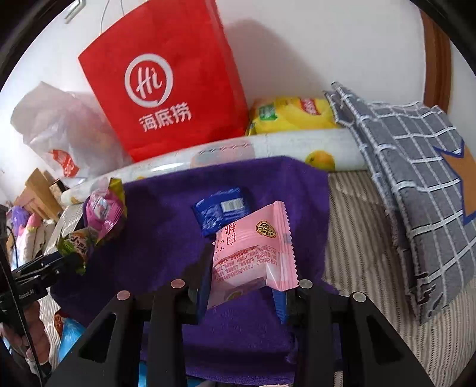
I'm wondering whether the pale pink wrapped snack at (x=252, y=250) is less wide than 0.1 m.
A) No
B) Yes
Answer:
B
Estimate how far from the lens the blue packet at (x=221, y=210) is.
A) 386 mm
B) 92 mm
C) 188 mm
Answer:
C
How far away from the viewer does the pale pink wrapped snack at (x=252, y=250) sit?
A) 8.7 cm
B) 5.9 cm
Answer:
A
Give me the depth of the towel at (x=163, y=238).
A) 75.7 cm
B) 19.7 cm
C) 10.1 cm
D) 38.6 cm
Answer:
B
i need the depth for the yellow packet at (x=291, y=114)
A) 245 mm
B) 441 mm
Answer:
A
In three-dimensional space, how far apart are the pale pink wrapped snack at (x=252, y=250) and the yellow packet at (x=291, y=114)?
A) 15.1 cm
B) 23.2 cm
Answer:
B
